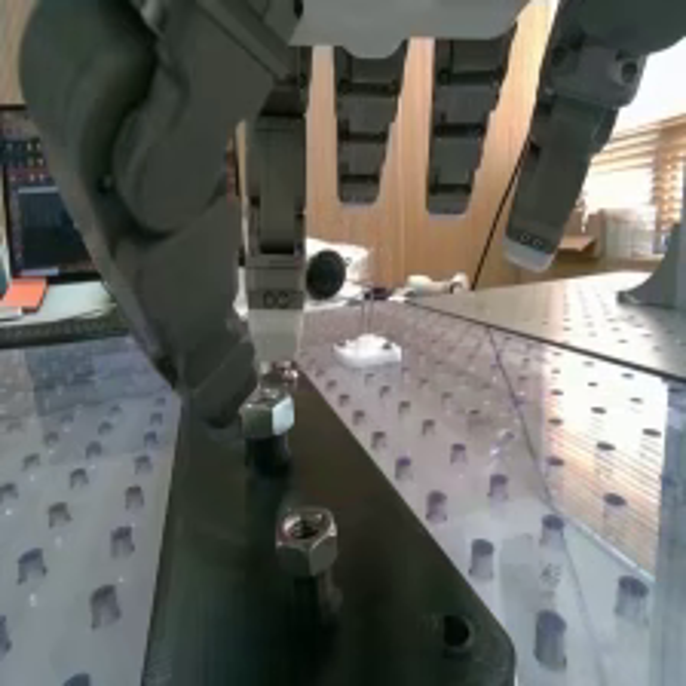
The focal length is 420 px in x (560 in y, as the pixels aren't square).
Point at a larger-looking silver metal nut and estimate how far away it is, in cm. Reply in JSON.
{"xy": [307, 537], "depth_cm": 9.2}
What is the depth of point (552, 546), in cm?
11.7
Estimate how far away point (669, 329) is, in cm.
32.5
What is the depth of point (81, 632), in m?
0.10
